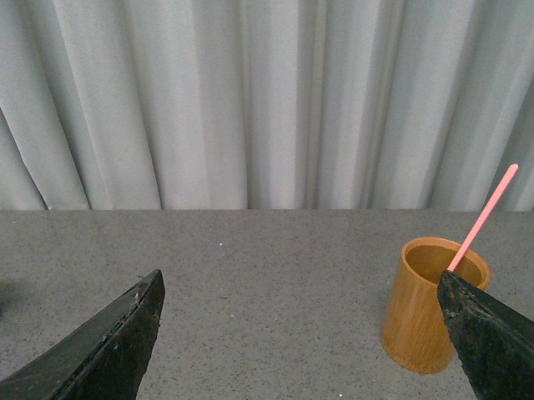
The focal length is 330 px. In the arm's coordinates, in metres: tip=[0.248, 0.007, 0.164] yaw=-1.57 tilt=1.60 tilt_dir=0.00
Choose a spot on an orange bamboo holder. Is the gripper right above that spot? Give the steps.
Orange bamboo holder: at (430, 307)
Going straight down, the gripper lands: below the image
Offset right in the image ≈ 0.142 m
Offset up in the image ≈ 0.153 m
Image right, in the arm's axes = (cos(yaw), sin(yaw)) = (cos(-1.57), sin(-1.57)) = (0.001, -1.000)
Image up, in the arm's axes = (-sin(yaw), cos(yaw)) = (1.000, 0.001)
Move = offset right · image right + offset up · image up = 0.142 · (0.001, -1.000) + 0.153 · (1.000, 0.001) = (0.153, -0.142) m
Goal = tip + move = (0.248, 0.007) + (0.153, -0.142) = (0.401, -0.135) m
Length of the move = √(0.153² + (-0.142)²) = 0.209 m
Lined up (within 0.02 m)? 0.209 ≥ 0.02, so no
